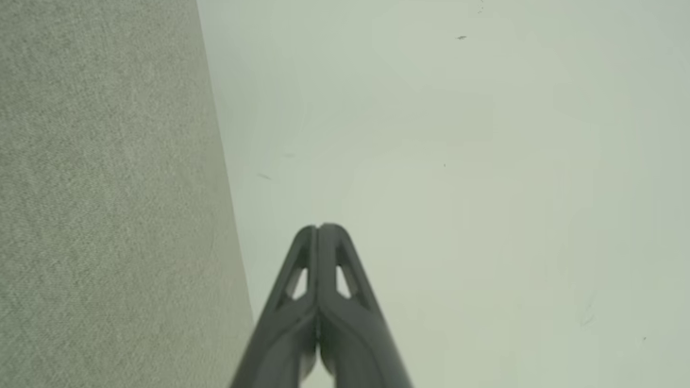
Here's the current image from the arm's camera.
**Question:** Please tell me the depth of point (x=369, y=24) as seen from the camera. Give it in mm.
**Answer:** 507 mm

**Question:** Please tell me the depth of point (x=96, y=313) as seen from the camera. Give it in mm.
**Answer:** 233 mm

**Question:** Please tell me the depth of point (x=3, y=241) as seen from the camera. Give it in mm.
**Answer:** 171 mm

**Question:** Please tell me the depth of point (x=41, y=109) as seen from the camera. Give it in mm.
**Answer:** 197 mm

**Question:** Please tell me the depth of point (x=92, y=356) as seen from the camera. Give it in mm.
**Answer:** 228 mm

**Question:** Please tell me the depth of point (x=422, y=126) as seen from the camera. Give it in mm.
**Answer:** 560 mm

